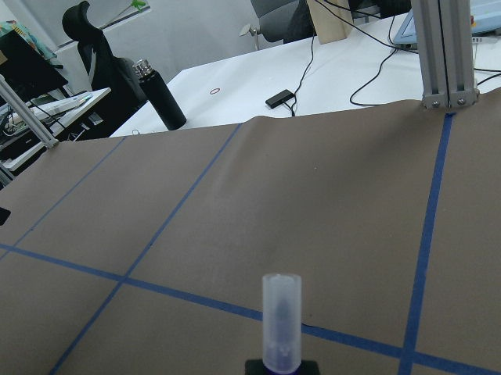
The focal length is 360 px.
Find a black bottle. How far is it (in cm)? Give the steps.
Pixel: (152, 83)
Endpoints: (148, 100), (167, 89)
Span in the image = sqrt((167 - 148)^2 + (100 - 89)^2) = 22 px
True span: about 6.8 cm
Distance = focal length * true span / span in the image = 360 * 6.8 / 22 = 111.3 cm
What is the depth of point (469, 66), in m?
0.477
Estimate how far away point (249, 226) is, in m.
0.518
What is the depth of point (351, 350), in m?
0.332
